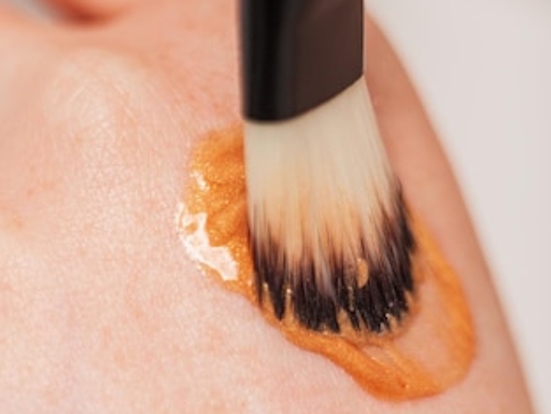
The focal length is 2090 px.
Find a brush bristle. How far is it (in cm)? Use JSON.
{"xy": [330, 219], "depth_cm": 24.2}
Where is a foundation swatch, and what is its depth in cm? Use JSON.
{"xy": [358, 353], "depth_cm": 25.0}
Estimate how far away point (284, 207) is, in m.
0.240
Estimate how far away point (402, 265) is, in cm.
25.5
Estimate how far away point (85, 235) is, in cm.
25.0
